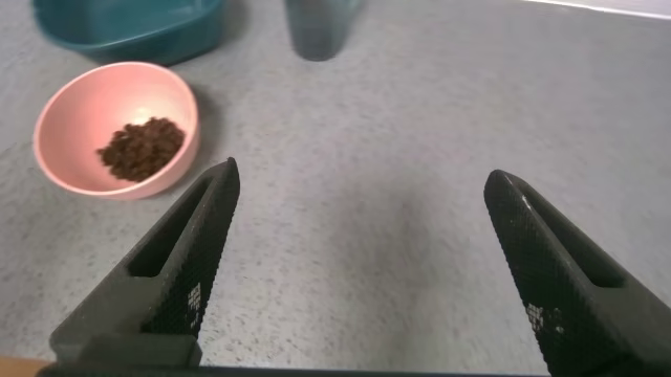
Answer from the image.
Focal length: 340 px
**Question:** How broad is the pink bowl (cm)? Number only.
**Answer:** 14.9

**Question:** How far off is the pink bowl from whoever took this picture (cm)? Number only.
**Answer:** 37.1

